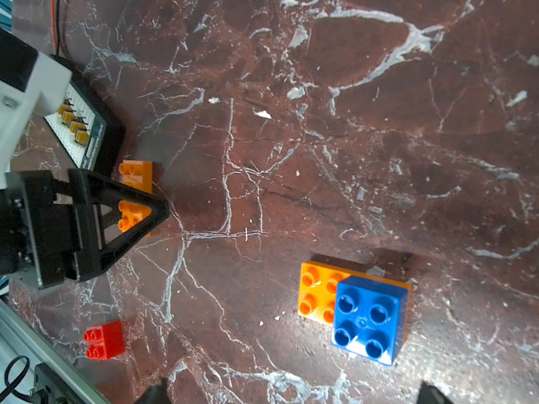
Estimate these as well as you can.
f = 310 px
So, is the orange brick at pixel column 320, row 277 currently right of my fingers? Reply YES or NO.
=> YES
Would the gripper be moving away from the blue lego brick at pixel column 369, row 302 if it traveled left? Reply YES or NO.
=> YES
